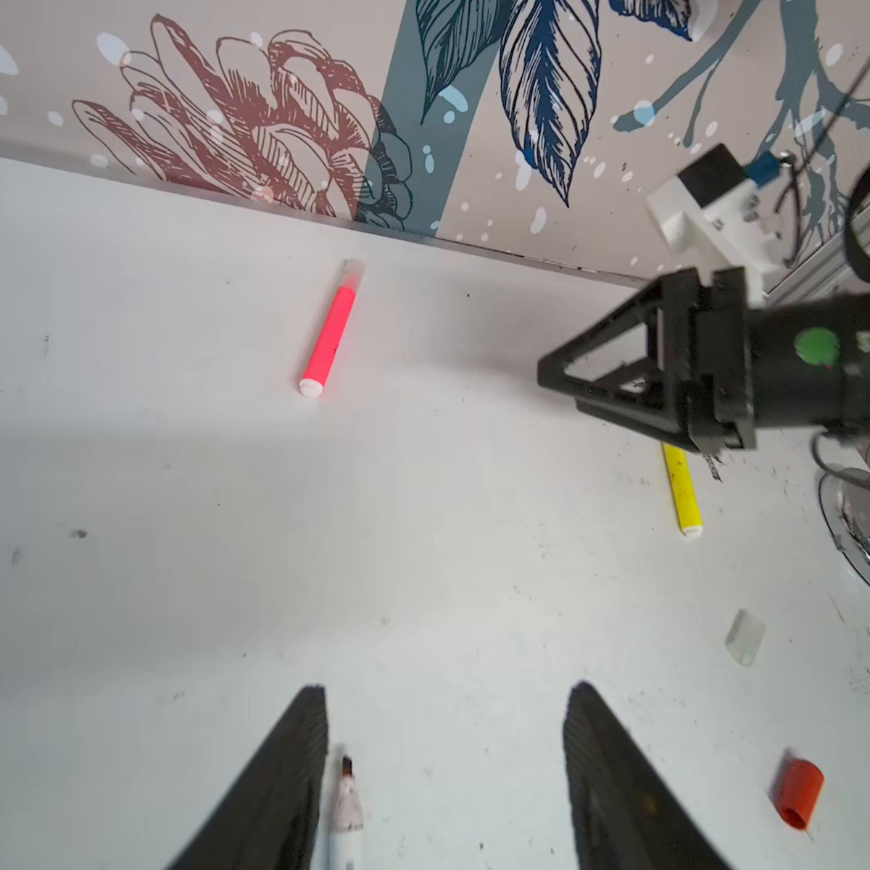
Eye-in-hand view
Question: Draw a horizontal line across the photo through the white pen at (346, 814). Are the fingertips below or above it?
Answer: above

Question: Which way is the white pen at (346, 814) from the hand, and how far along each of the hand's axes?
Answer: left 42 millimeters; down 147 millimeters; forward 55 millimeters

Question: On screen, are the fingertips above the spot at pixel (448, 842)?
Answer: yes

